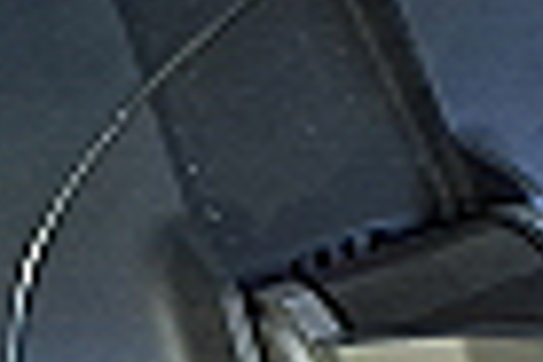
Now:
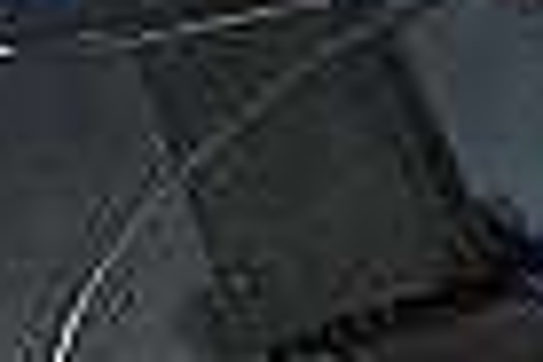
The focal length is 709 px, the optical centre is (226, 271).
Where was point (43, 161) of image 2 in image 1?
[5, 83]
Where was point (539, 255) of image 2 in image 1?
[514, 186]
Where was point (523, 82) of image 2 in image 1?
[504, 12]
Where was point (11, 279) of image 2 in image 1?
out of view
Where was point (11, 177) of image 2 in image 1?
out of view
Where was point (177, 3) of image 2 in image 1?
out of view
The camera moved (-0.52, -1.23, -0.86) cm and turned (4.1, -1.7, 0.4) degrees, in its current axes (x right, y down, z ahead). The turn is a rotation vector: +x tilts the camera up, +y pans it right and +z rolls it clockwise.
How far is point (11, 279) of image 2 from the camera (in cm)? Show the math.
In image 1: out of view, so can't triangulate
Estimated depth ~ 40.7 cm
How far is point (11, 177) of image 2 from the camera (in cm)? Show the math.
In image 1: out of view, so can't triangulate
Estimated depth ~ 42.3 cm
